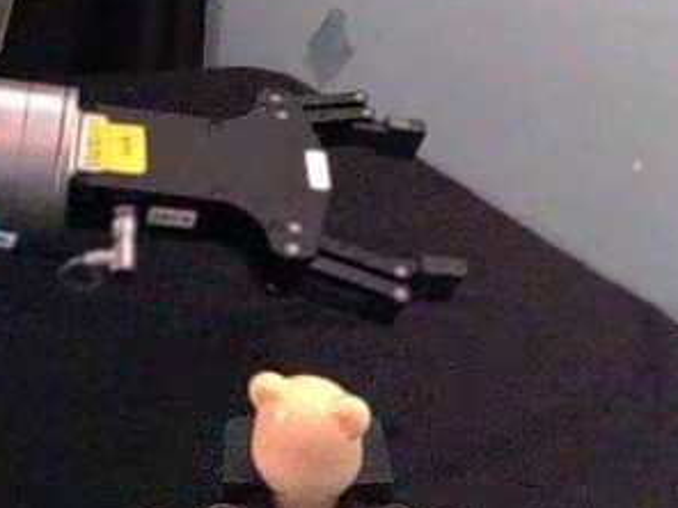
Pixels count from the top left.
At what distance from the camera does pixel (58, 129) appear, in centimetres? Just the number. 30.9
Distance between pixel (264, 172) and pixel (58, 129) please
I need it in centimetres. Just the number. 7.8
What's the as-the-crow-flies distance from pixel (493, 262) to pixel (589, 28), in centimetres? Just the number. 16.0
Is the gap between the camera and pixel (90, 5) smaller than 43 cm? Return a boolean. false
distance camera pixel (493, 262)
I need it in centimetres. Just the number. 58.7
Depth of pixel (264, 172) from the viewer, in centimetres? Just the number. 33.8
Tell me the distance from the viewpoint to pixel (33, 486). I need it in centimetres. Just the number. 36.5
